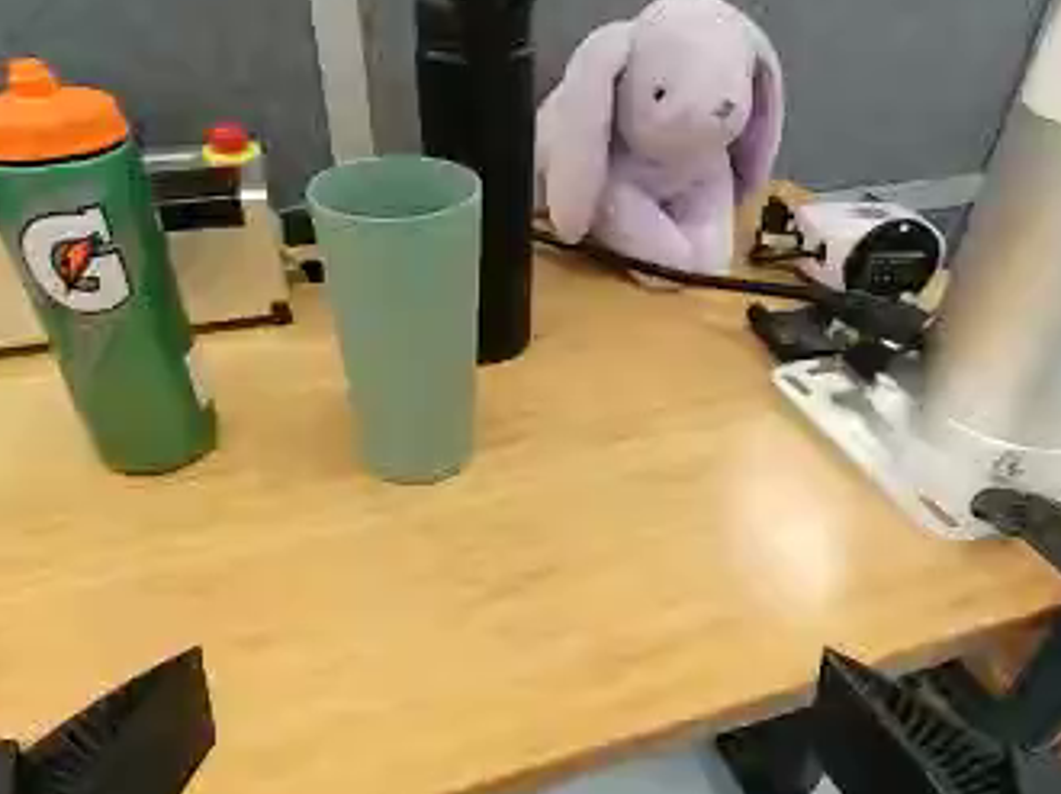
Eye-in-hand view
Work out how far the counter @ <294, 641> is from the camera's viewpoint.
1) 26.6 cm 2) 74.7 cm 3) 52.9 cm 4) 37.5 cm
4
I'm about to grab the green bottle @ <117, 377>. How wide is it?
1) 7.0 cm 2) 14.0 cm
1
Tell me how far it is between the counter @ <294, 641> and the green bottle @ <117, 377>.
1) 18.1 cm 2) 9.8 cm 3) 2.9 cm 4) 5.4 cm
1
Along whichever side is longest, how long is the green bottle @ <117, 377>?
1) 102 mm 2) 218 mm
2
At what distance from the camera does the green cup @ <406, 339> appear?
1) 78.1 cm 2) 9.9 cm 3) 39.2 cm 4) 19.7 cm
3
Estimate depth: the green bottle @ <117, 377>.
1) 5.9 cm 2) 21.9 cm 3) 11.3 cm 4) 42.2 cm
4
